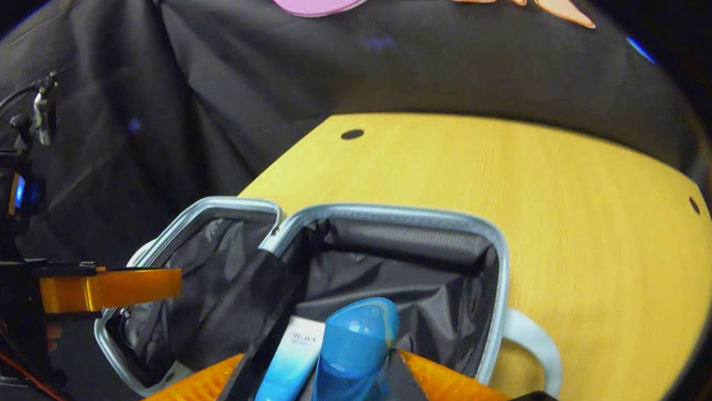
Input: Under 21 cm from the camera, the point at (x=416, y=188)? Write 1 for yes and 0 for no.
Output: 0
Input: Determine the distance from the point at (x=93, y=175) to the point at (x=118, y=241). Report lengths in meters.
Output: 0.33 m
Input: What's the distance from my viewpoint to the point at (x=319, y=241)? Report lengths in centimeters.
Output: 34 cm
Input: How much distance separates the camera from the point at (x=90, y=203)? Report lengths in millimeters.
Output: 653 mm
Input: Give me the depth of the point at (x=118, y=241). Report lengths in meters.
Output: 0.75 m
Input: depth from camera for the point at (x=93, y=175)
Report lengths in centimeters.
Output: 61 cm
